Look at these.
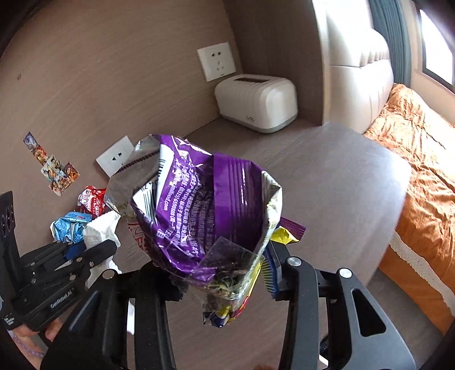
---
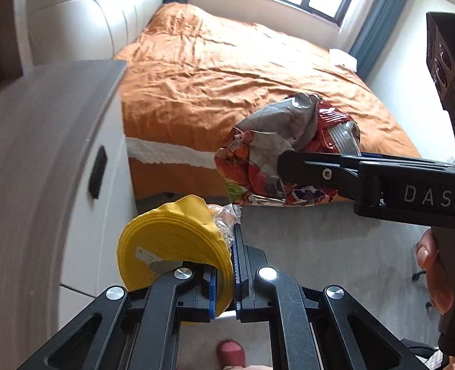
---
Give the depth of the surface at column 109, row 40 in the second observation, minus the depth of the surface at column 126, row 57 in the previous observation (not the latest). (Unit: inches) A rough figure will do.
14 inches
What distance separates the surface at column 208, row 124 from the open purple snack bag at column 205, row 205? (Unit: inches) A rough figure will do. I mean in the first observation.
15 inches
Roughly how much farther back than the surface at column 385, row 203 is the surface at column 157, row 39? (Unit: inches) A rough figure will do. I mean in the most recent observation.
36 inches
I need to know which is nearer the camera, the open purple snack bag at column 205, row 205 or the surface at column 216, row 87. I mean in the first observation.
the open purple snack bag at column 205, row 205
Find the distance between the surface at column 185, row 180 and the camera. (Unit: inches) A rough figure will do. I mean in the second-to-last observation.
3 inches
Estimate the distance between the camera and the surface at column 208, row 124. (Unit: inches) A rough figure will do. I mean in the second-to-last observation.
16 inches
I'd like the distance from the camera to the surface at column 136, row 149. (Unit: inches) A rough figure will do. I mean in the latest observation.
25 inches
